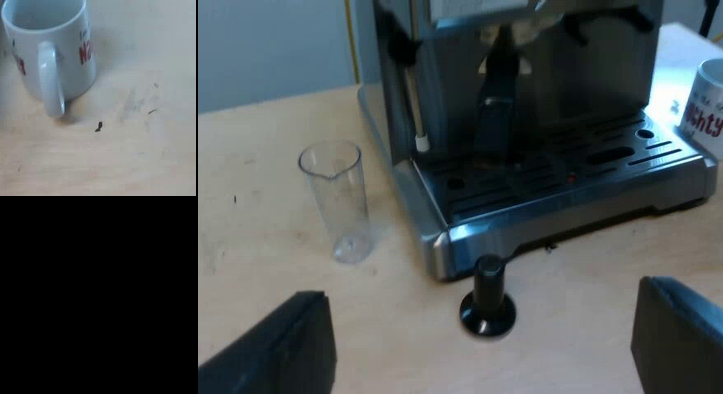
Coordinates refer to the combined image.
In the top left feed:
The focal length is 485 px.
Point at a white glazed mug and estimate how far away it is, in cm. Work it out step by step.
Location: (48, 41)
Edges: (14, 57), (91, 40)
Span in the image = sqrt((91 - 14)^2 + (57 - 40)^2) = 79 px
Actual span ≈ 7.6 cm
Distance = focal length * actual span / span in the image = 485 * 7.6 / 79 = 46.7 cm
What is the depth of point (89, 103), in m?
0.498
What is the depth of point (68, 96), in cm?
49.7
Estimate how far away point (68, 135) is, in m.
0.473
